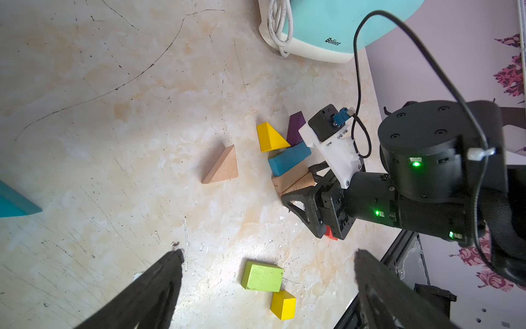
distance from fingertips to the light blue block at (293, 155)	23 centimeters
gap fingertips the purple block at (296, 121)	26 centimeters
